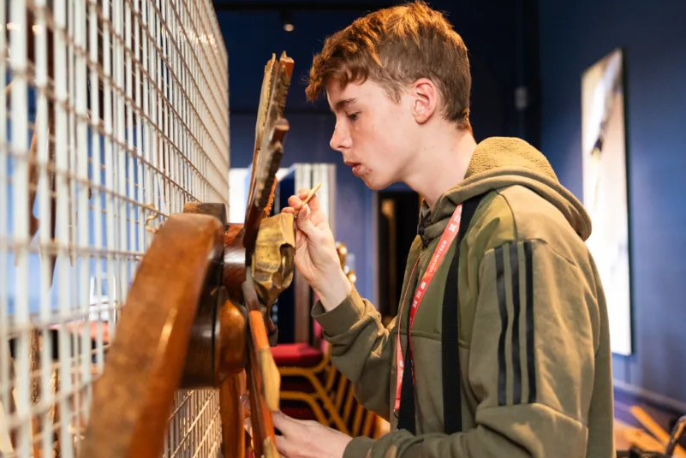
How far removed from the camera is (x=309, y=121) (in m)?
6.13

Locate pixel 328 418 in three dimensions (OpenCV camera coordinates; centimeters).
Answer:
(-5, 69, 244)

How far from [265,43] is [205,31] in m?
4.34

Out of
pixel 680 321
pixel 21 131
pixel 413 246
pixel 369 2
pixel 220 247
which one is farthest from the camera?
pixel 369 2

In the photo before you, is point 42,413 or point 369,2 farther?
point 369,2

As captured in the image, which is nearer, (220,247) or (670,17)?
(220,247)

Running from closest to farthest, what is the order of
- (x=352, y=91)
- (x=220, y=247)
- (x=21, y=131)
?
(x=21, y=131), (x=220, y=247), (x=352, y=91)

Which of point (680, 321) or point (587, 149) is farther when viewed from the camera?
point (587, 149)

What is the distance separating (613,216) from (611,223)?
54mm

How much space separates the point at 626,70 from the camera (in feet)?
11.9

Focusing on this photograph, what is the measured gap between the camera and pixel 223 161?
1437 mm

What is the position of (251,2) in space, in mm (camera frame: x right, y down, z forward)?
(-651, -1611, 4691)

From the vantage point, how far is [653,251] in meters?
3.35

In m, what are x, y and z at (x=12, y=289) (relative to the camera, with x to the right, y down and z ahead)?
(-0.17, 0.03, 0.34)

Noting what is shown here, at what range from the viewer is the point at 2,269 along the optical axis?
303 millimetres

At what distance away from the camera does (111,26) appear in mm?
497

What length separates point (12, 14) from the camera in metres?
0.32

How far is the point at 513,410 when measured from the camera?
2.29ft

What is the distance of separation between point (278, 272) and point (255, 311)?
76mm

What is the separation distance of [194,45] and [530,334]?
586mm

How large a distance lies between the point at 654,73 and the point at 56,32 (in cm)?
345

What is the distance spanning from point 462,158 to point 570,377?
408 mm

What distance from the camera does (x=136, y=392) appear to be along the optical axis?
0.29 metres
